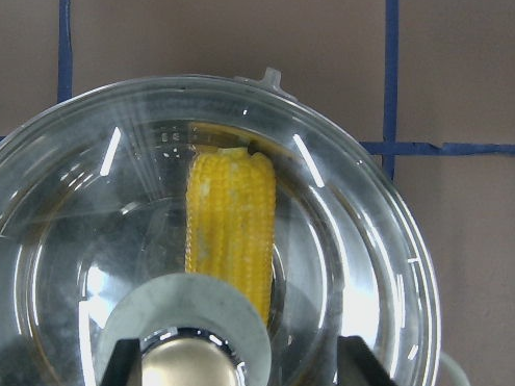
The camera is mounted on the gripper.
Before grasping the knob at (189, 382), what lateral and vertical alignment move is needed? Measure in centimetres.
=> 1.6 cm left; 0.8 cm down
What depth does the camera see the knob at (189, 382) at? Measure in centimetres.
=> 16.0 cm
